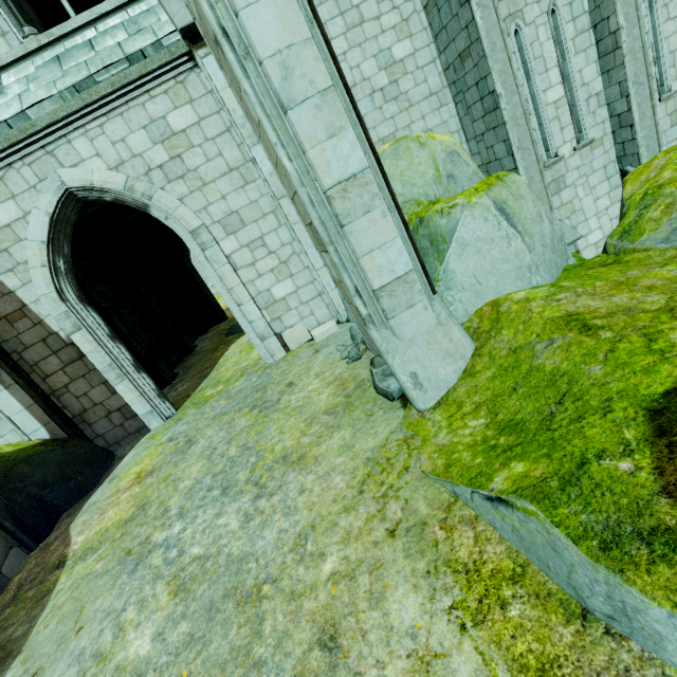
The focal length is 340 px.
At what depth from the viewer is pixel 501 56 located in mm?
6973

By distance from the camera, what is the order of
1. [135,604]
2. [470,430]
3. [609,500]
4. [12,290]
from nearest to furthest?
[609,500] → [470,430] → [135,604] → [12,290]

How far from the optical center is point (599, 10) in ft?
24.4

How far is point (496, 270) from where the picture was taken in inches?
162

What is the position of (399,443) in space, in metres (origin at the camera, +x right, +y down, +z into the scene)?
(0.61, 1.05, 3.38)

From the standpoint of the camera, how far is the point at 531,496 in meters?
1.85

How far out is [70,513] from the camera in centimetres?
586

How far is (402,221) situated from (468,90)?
6.60m

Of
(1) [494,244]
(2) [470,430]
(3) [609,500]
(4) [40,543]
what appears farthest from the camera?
(4) [40,543]

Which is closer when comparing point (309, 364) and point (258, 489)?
point (258, 489)

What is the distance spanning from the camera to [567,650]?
5.27ft

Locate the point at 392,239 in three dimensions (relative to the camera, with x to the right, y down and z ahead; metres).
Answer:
(0.55, -1.00, 3.41)

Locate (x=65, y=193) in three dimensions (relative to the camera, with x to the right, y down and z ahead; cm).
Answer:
(-501, -266, 620)

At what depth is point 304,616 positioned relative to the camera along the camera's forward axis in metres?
2.35

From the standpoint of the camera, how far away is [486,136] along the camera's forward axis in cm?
802

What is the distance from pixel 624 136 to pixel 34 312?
13.8 metres

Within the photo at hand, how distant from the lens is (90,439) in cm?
752

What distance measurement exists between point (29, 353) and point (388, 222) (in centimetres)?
773

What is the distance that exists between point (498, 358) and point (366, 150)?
2.40 m

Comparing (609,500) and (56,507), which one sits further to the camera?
(56,507)

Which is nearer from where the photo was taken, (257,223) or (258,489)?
(258,489)

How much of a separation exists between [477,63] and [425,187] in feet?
15.3

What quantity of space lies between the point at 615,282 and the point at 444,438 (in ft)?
7.31
